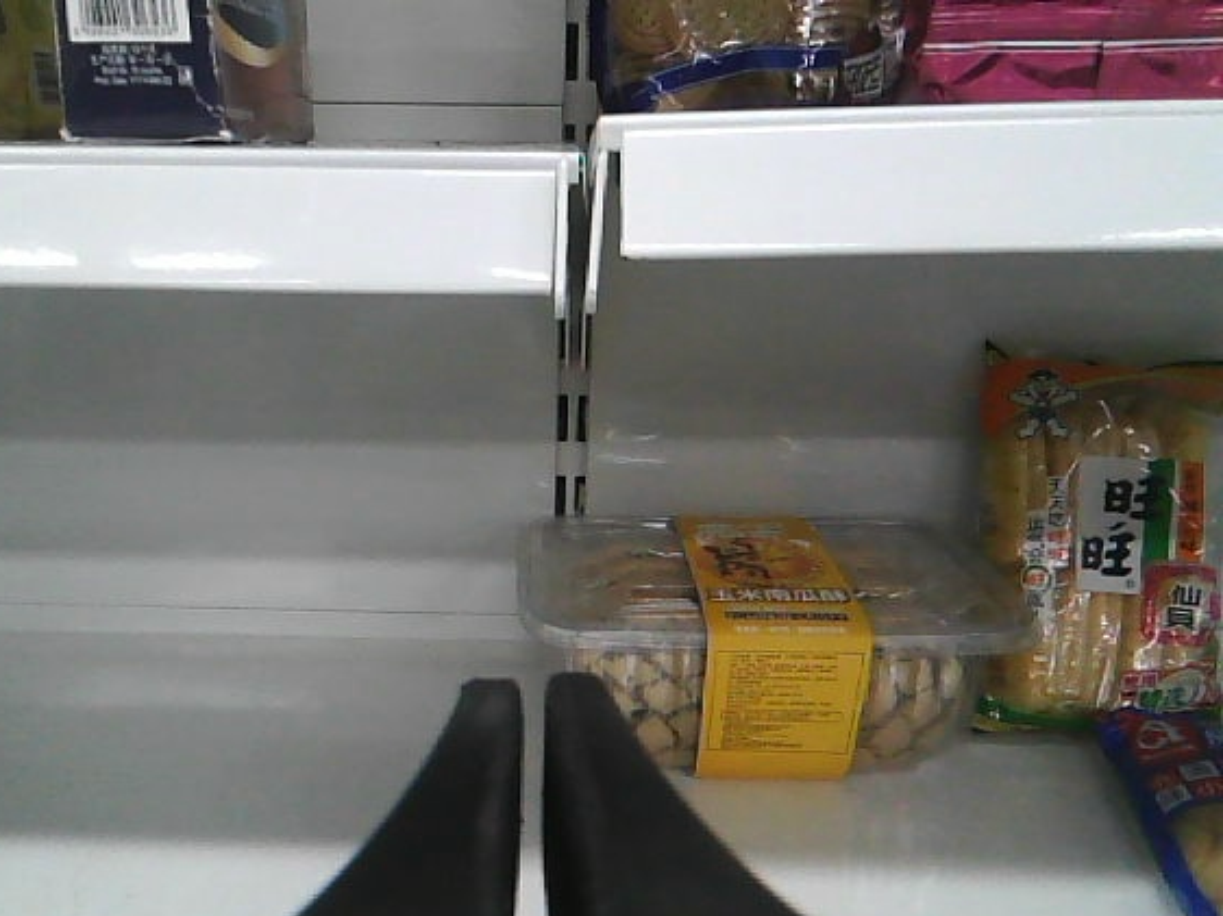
Operator: What's the yellow label's width?
Robot: 2.9 inches.
Operator: What depth would a depth sensor at the camera report for the yellow label?
Robot: 19.1 inches.
